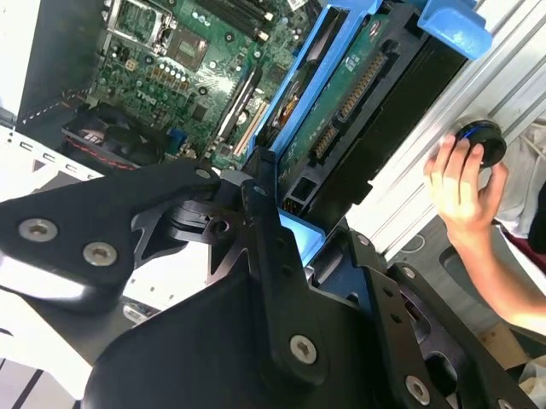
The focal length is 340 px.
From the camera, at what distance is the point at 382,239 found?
58.3 centimetres

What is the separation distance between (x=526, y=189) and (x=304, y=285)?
0.837 m

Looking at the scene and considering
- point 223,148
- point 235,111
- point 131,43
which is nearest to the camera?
point 235,111

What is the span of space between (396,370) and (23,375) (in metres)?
1.595

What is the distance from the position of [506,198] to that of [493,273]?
0.238m

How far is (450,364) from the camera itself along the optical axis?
0.092 metres

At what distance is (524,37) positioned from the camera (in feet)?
1.353

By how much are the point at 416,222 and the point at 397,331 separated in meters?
0.527

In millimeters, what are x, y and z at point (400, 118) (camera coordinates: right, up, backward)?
(43, 28, -112)

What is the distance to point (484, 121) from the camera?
1.465ft

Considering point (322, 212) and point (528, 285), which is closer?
point (322, 212)

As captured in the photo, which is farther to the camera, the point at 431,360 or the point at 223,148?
the point at 223,148

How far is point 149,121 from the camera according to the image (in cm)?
46.3

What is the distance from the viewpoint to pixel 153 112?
456 mm

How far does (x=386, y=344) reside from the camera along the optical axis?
0.075 metres

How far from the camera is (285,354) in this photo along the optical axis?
6.0cm

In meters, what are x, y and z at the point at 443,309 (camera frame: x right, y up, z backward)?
(0.054, -0.034, -0.106)

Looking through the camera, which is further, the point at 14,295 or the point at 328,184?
the point at 328,184

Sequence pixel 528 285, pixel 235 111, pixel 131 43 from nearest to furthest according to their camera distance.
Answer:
pixel 235 111, pixel 131 43, pixel 528 285

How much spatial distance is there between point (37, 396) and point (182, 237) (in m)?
1.444

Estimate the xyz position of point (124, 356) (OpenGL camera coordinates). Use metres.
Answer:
(-0.024, -0.025, -0.055)

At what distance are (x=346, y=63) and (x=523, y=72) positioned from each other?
447 mm

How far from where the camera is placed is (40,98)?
341 millimetres
